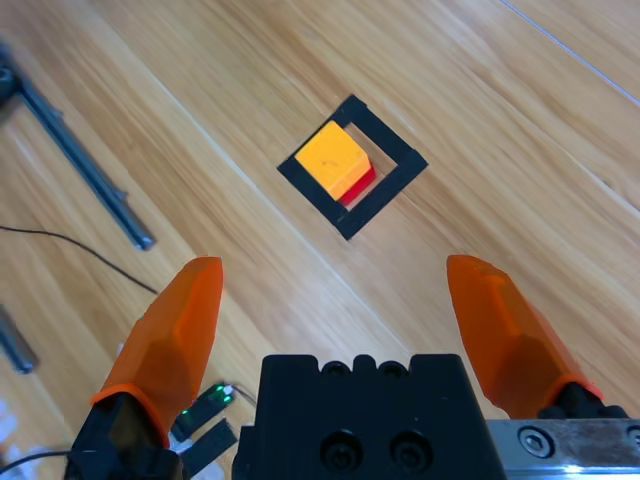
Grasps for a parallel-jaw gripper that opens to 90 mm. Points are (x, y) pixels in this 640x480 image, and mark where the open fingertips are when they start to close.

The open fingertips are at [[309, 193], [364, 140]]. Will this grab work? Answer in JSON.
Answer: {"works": true}

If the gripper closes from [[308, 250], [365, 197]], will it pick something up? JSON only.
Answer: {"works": false, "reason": "slips"}

